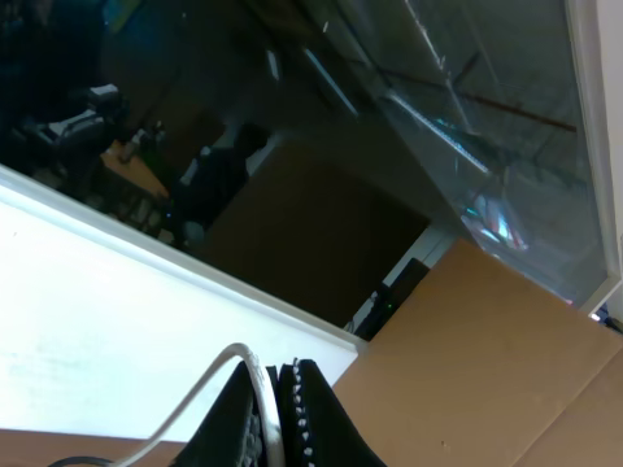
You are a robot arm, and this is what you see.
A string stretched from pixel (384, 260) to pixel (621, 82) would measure 2.7 feet.
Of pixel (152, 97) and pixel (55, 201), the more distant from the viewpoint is pixel (152, 97).
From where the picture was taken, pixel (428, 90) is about 8.3 feet away.
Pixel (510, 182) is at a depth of 11.0 feet.
